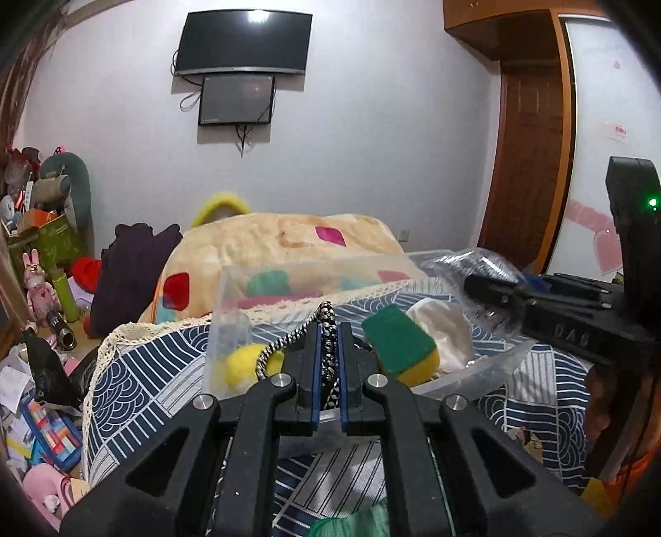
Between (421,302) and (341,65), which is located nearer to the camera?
(421,302)

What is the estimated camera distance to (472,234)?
2259mm

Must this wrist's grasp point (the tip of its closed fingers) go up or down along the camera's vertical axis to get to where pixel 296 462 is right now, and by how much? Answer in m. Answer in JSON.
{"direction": "down", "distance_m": 0.105}

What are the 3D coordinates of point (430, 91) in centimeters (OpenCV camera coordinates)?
(74.3, -131.0, 144.5)

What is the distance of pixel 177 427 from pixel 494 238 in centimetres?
252.8

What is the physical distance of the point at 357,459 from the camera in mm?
145

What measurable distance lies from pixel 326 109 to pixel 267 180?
0.562 meters

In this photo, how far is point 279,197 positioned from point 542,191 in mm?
2005

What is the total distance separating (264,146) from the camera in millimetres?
1298

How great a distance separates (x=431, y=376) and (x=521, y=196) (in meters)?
2.257

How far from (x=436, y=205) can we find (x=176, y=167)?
1.911 m

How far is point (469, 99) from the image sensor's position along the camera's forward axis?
1571 millimetres

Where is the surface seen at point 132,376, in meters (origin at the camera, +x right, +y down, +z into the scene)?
(-0.198, 0.110, 0.179)

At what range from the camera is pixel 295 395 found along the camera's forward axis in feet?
0.248

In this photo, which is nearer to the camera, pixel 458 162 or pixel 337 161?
pixel 337 161

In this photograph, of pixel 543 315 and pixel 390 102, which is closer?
pixel 543 315

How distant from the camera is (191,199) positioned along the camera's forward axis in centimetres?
127.8

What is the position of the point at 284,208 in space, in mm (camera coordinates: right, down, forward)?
(-280, -362, 1515)

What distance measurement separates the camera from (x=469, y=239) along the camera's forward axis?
227.4cm

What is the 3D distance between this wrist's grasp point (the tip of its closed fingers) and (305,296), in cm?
14.8

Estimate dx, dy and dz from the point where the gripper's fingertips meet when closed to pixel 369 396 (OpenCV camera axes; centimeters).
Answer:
(1.3, 0.9, -5.3)

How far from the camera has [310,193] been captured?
1528 mm

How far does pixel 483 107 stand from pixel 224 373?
257.8 centimetres

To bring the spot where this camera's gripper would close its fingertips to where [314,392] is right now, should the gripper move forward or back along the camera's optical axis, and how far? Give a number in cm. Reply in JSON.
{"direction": "back", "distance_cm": 5.2}

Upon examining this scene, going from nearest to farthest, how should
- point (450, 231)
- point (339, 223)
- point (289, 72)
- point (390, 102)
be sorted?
point (339, 223), point (289, 72), point (390, 102), point (450, 231)

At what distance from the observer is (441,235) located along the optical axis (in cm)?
208.8

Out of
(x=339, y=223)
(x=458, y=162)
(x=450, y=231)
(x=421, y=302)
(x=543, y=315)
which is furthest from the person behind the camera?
(x=450, y=231)
